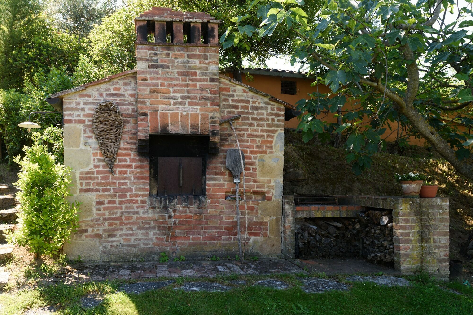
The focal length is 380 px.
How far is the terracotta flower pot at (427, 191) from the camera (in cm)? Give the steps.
Edges: (420, 191), (437, 191)
True span ≈ 27.0 cm
Span in pixels = 437 − 420 = 17 px
Depth = focal length × true span / span in pixels = 380 × 27.0 / 17 = 603.5 cm
